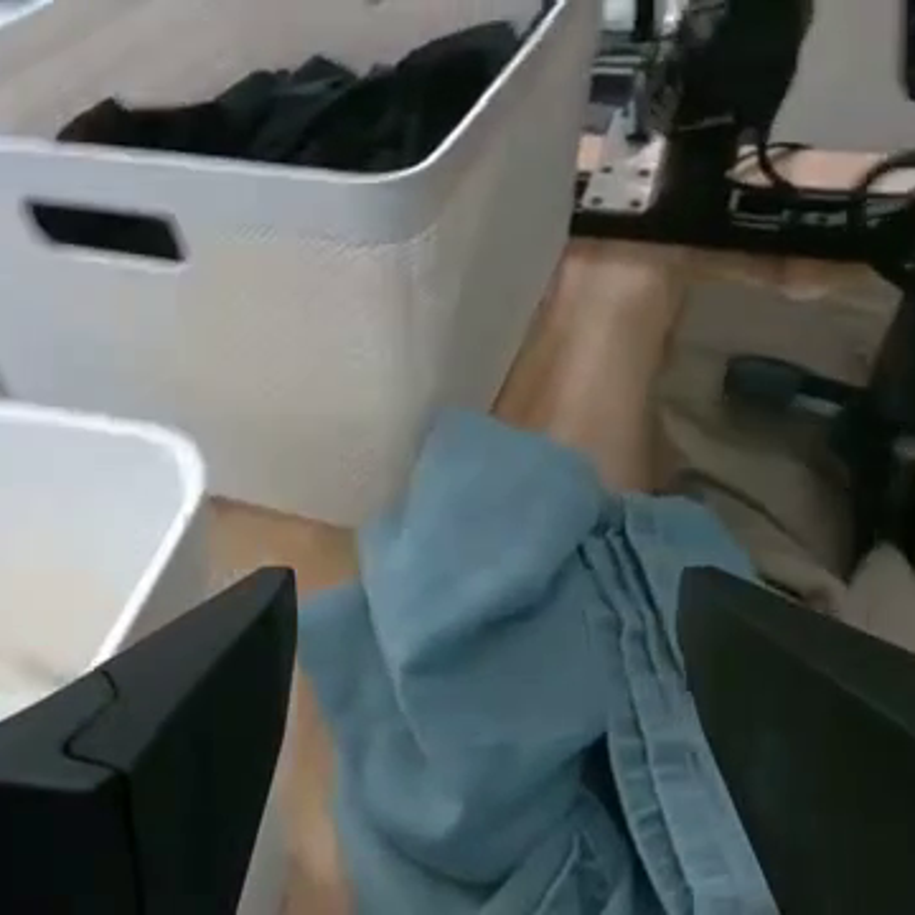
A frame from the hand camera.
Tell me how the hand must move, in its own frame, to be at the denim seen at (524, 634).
2.9 centimeters to the right / 12.3 centimeters down / 19.3 centimeters forward
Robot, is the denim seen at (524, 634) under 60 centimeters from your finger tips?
yes
